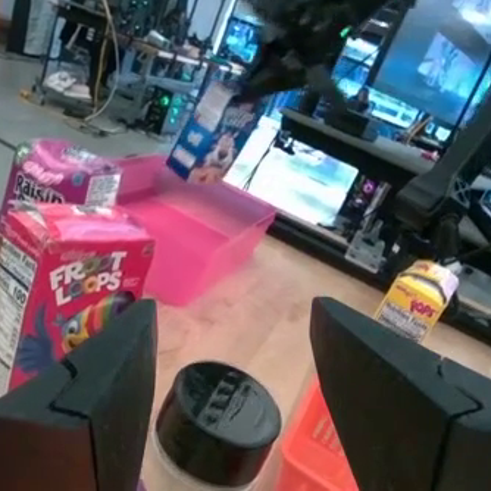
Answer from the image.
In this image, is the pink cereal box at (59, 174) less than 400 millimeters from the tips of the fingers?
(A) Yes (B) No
(A)

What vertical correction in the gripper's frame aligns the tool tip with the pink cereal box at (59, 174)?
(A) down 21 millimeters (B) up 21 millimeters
(A)

